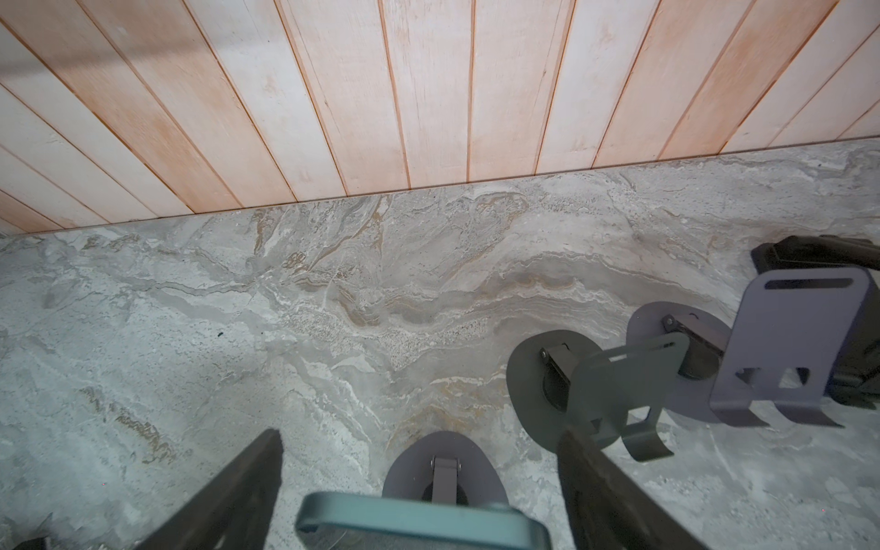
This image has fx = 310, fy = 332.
Right now, the green phone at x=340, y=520 is 0.028 meters from the gripper tips.
